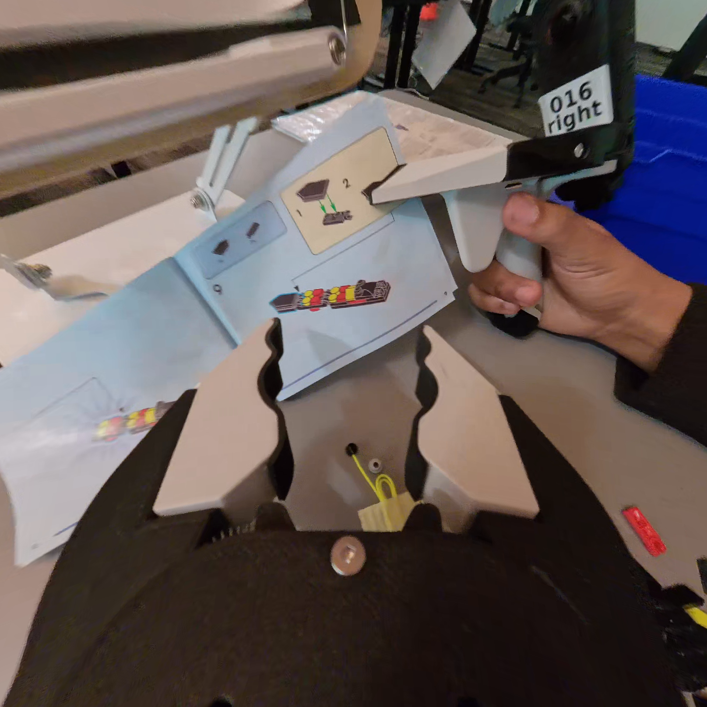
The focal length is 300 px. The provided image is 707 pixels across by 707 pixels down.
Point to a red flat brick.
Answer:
[644,531]

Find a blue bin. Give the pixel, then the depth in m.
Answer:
[669, 172], 0.215 m

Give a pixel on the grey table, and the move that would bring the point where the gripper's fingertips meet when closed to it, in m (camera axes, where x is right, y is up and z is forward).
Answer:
[535, 401], offset (0.127, -0.048, 0.053)

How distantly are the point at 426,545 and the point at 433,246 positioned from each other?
14.9 centimetres

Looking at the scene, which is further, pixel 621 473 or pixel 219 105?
pixel 621 473

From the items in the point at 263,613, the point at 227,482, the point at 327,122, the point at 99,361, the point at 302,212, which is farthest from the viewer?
the point at 327,122

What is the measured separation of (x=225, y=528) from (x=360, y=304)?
0.13 m

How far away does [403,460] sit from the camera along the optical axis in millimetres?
177

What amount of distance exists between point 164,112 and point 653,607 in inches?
11.57

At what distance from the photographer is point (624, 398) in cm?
20.8

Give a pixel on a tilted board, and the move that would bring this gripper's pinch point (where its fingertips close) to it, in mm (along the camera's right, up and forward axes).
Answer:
[153,95], offset (-66, 71, -55)

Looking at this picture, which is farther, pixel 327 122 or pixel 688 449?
pixel 327 122

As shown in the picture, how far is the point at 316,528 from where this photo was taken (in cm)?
15.4

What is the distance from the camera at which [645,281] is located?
0.588 ft

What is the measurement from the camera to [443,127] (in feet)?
1.49

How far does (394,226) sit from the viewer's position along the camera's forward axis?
0.16m

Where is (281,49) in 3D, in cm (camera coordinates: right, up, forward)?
(-3.0, 12.8, 12.5)

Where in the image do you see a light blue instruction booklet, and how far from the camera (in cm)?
[336,267], 16.2 cm

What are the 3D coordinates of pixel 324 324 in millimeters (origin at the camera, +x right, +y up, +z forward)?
(-17, 17, 172)

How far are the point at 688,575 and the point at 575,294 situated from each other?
162mm

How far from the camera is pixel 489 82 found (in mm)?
2786

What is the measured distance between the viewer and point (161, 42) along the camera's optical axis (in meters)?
0.11
